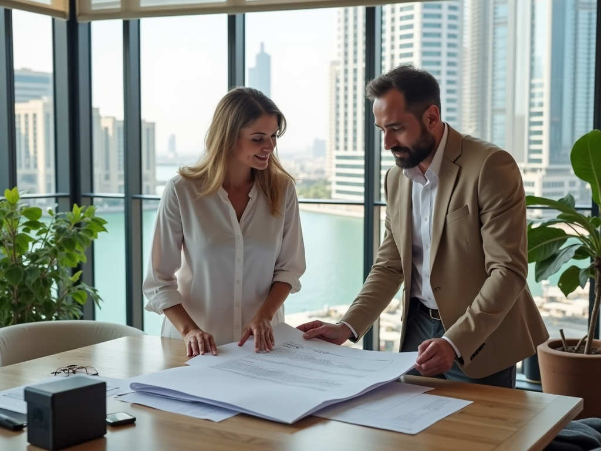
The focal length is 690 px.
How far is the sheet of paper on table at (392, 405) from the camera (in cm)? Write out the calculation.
Edge pixels: (313, 415), (472, 402)
True size ≈ 34.8 cm
Apparent size = √((472 - 313)² + (415 - 402)²) = 160 px
Distance = focal length · true size / apparent size = 690 · 34.8 / 160 = 150.1 cm
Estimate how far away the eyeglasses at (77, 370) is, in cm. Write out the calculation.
Edge pixels: (51, 373), (98, 372)
True size ≈ 12.7 cm
Apparent size = √((98 - 51)² + (373 - 372)²) = 47 px
Distance = focal length · true size / apparent size = 690 · 12.7 / 47 = 186.4 cm
